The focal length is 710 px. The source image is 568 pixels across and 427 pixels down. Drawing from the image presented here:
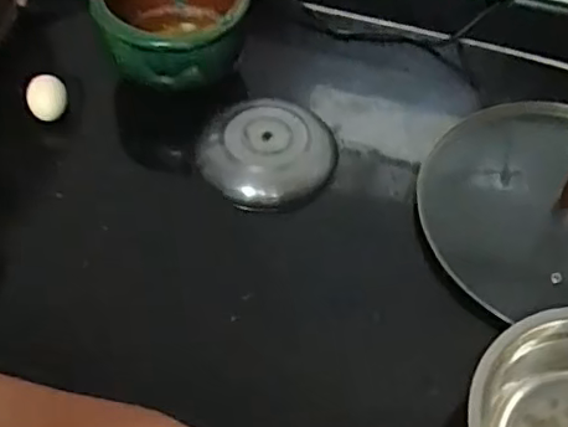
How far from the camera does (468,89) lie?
927mm

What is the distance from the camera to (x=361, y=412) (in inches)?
25.32

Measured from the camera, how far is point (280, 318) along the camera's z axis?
668mm

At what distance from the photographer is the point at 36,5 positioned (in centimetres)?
91.8

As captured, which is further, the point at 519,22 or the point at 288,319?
the point at 519,22

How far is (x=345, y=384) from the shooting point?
2.126ft

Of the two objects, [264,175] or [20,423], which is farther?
[264,175]

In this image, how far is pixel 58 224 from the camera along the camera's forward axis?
69.2cm

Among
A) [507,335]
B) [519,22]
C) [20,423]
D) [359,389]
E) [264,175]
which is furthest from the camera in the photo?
[519,22]

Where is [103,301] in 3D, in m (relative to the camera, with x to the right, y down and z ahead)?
(-0.168, 0.082, 0.669)

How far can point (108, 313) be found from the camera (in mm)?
662

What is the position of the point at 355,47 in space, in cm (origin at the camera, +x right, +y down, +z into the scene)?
(9.1, -21.0, 90.4)

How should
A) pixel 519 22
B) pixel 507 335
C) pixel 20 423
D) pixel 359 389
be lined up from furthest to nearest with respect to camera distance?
1. pixel 519 22
2. pixel 359 389
3. pixel 507 335
4. pixel 20 423

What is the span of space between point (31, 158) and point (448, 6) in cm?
50.7

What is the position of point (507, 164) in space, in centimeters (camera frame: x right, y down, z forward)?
(25.7, -5.6, 80.8)

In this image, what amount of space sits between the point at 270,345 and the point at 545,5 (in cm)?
50.9

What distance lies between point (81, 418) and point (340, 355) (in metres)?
0.39

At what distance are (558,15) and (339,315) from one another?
1.495 ft

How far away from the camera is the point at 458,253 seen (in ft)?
2.70

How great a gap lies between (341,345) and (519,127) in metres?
0.34

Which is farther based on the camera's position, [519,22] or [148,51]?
[519,22]

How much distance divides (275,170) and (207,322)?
0.555 feet

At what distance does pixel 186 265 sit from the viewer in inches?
27.01
